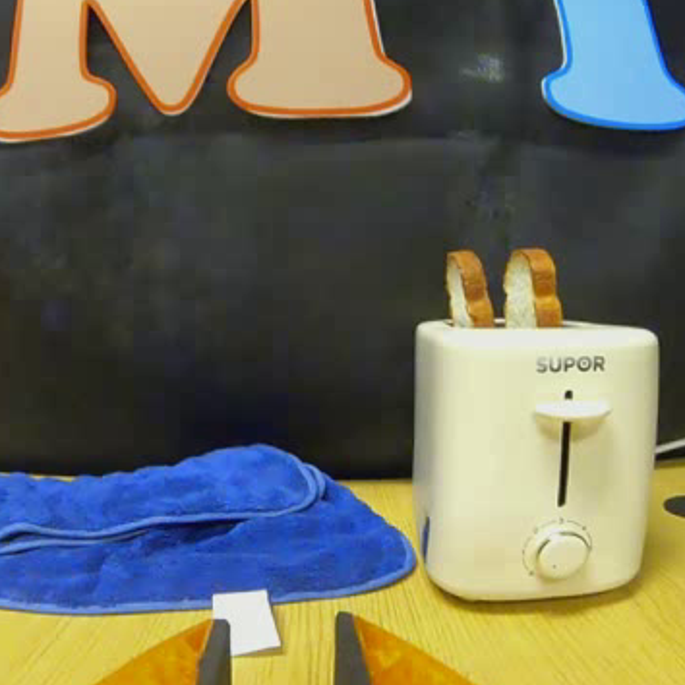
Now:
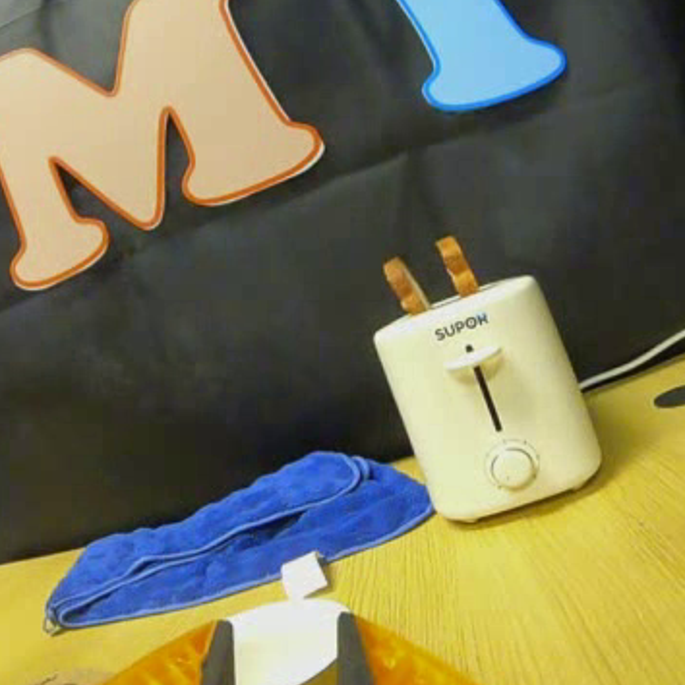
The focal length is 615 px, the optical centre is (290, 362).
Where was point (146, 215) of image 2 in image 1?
[171, 98]
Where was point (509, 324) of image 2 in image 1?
[623, 381]
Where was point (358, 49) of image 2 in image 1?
[489, 14]
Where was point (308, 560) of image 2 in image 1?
[255, 597]
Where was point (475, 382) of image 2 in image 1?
[557, 437]
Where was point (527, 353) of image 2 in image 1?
[629, 423]
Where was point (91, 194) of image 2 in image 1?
[116, 54]
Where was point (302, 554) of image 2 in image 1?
[244, 585]
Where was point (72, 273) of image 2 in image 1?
[51, 135]
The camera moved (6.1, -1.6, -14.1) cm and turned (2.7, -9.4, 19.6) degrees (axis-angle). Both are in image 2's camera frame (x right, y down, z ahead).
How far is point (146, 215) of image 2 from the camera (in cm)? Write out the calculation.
Same point in image 1: (171, 98)
Lens distortion: too large to triangulate
Depth by eye ≈ 67.6 cm
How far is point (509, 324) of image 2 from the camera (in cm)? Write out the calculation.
Same point in image 1: (623, 381)
Lens distortion: too large to triangulate
Depth by eye ≈ 39.5 cm
